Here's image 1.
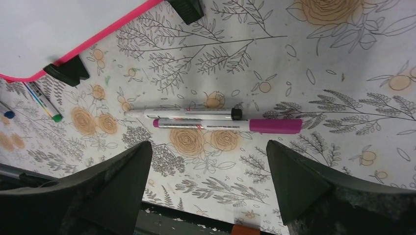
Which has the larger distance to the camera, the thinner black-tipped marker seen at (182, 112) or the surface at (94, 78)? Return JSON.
{"estimate": "surface at (94, 78)"}
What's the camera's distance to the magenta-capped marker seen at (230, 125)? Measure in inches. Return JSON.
{"estimate_in": 7.4}
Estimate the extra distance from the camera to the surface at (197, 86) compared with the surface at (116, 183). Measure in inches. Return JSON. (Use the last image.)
{"estimate_in": 4.0}
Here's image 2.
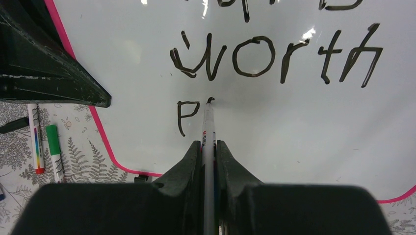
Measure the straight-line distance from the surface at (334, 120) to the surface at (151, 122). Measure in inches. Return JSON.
{"estimate_in": 6.7}
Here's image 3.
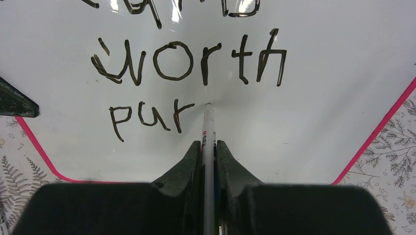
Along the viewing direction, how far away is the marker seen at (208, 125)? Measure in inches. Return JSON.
{"estimate_in": 6.1}
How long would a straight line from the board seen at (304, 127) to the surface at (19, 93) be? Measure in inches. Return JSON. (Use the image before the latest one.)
{"estimate_in": 9.6}
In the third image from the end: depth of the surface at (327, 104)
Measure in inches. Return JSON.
{"estimate_in": 6.4}
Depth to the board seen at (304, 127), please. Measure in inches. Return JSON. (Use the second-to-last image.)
{"estimate_in": 7.6}
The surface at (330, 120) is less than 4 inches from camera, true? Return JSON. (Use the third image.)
{"estimate": false}
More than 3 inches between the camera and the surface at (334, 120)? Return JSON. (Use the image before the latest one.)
{"estimate": true}
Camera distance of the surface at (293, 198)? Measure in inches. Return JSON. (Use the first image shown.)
{"estimate_in": 4.0}
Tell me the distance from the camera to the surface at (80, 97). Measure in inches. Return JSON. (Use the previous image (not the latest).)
{"estimate_in": 7.4}
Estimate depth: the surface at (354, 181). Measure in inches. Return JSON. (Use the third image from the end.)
{"estimate_in": 3.2}
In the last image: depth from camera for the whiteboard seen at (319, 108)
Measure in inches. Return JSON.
{"estimate_in": 7.7}
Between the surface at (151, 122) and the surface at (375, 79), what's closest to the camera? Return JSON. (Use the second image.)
{"estimate": "surface at (375, 79)"}
